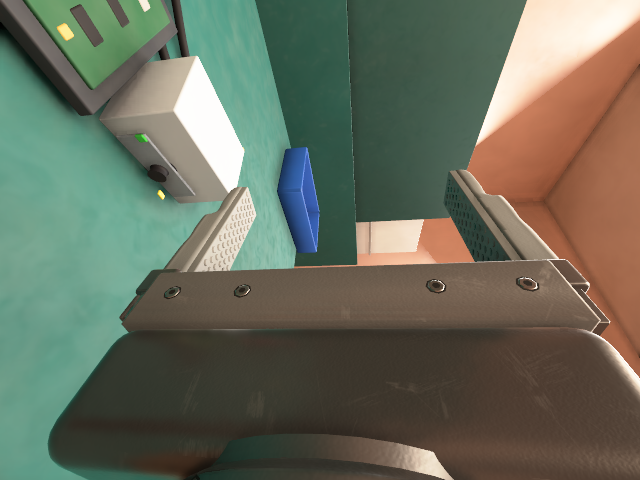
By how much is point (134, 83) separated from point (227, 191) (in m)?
0.123

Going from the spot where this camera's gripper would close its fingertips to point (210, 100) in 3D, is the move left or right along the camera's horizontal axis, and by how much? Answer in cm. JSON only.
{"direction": "left", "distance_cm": 12.4}

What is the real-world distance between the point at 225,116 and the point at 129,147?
0.343ft

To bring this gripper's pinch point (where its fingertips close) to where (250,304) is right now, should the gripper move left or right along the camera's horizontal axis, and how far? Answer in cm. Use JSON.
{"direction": "left", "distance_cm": 3.2}

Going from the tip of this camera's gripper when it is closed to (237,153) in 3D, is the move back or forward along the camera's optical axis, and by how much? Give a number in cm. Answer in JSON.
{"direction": "forward", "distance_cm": 18.0}

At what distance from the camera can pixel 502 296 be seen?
64 millimetres

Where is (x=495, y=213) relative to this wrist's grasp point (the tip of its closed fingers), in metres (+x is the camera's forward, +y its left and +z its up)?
(-0.050, -0.056, -0.016)

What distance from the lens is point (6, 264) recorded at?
168 millimetres

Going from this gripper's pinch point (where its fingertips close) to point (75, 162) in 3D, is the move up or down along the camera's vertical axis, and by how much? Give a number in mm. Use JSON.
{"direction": "up", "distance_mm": 33}

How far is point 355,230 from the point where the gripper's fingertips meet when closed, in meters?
1.257

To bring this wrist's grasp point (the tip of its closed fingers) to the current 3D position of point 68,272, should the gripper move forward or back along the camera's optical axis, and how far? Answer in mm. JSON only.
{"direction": "forward", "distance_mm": 43}

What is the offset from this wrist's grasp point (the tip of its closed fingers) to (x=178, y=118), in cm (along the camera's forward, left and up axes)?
(6.8, 13.1, 7.4)

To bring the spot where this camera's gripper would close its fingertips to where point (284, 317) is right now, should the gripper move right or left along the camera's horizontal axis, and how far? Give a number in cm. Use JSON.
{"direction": "left", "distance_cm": 2.3}

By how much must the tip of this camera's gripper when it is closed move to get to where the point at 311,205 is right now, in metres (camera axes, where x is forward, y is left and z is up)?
(0.899, 0.046, 0.105)

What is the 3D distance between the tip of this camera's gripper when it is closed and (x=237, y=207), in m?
0.060

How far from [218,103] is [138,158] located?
0.099m

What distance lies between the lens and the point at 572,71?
1.599 metres

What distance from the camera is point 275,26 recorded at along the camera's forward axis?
0.744 metres

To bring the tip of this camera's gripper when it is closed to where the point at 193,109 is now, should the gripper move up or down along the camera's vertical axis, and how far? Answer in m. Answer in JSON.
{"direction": "up", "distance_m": 0.090}

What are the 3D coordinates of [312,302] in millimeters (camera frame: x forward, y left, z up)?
(70, 2, -16)
